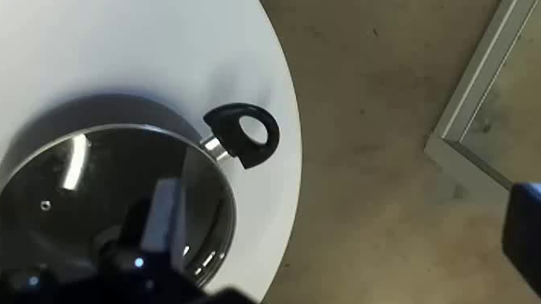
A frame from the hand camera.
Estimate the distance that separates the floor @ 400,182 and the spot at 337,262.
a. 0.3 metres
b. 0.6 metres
a.
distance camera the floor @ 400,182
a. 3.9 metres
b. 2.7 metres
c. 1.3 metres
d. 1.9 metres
d.
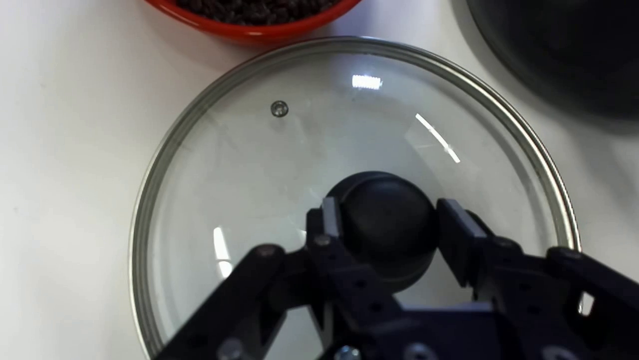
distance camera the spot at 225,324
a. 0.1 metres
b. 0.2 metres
a.
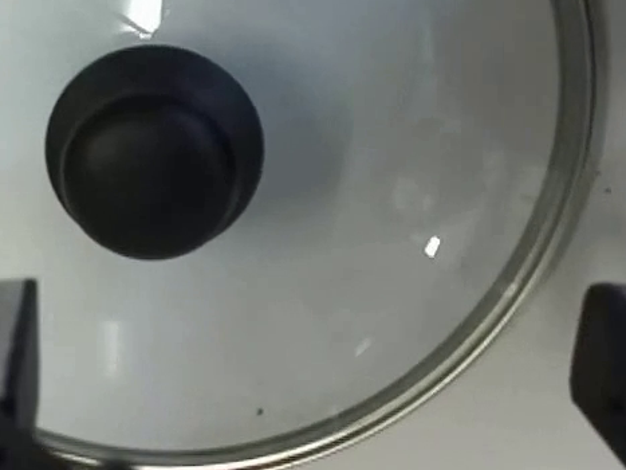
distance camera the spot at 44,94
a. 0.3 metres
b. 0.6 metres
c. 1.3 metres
a.
